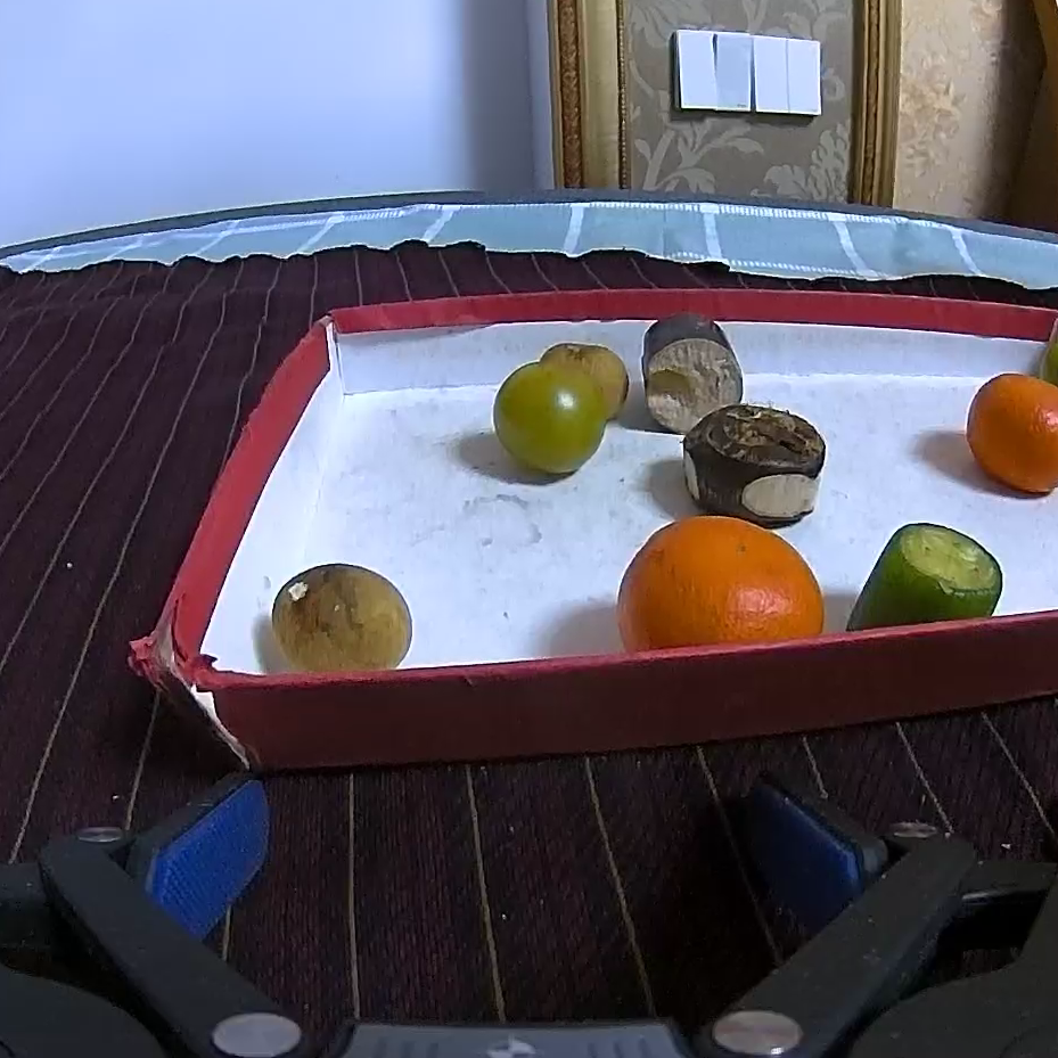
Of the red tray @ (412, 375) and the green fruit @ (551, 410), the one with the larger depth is the red tray.
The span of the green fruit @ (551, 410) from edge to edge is 32 mm.
